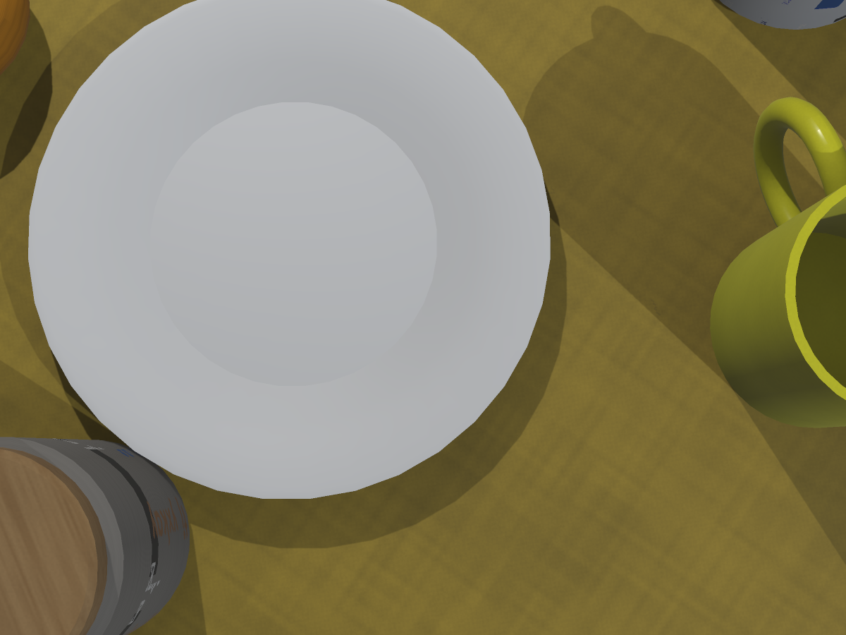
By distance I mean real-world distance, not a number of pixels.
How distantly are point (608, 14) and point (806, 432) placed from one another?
171 mm

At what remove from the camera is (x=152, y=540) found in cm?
41.1

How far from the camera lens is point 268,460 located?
0.47 m

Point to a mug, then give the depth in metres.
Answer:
(766, 283), 0.411 metres

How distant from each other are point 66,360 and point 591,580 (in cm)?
20.2

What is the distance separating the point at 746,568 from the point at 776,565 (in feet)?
0.04

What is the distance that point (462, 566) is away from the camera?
481 millimetres

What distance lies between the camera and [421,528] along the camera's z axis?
1.583ft

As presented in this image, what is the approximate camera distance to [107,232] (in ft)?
1.58

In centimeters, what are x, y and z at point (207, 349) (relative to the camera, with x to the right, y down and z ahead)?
(-7.8, 1.2, 48.5)

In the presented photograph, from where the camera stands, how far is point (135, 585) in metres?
0.39

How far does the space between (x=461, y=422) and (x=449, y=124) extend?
10.8 centimetres

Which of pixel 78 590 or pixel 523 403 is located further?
pixel 523 403

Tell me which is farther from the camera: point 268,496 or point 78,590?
point 268,496

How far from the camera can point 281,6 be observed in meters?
0.48

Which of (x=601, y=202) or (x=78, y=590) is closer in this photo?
(x=78, y=590)

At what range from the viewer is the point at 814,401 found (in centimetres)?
41.3

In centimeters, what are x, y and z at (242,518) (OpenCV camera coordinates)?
(-6.5, 7.3, 48.3)
